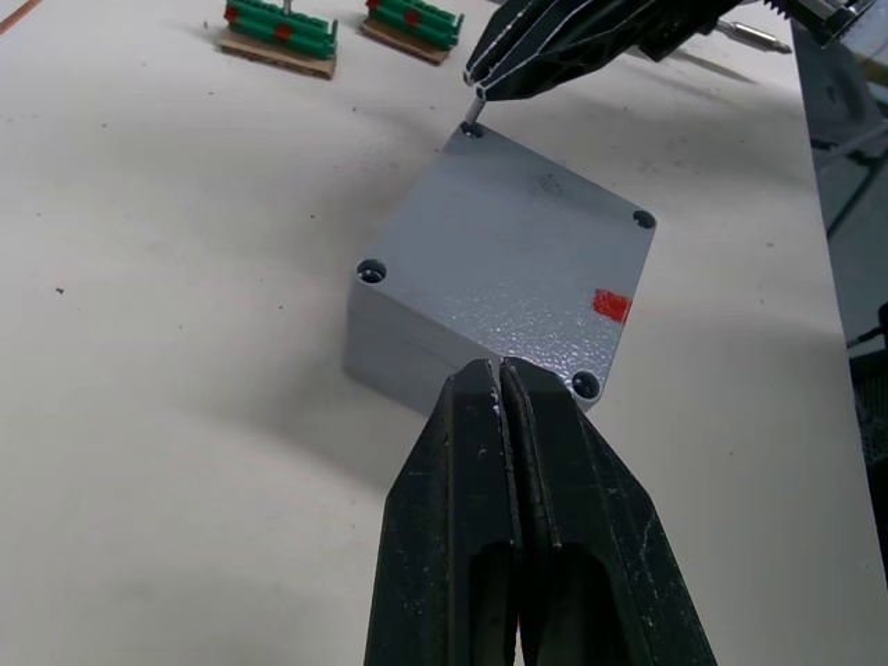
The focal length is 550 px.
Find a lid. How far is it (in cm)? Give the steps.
Location: (521, 255)
Opposite edges: (405, 199), (627, 310)
Size in the image = sqrt((627 - 405)**2 + (310 - 199)**2) = 248 px
Actual size ~ 7.0 cm
Distance from the camera = focal length * actual size / size in the image = 550 * 7.0 / 248 = 15.5 cm
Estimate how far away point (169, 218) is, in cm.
20.0
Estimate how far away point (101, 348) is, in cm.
17.1
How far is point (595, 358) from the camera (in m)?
0.142
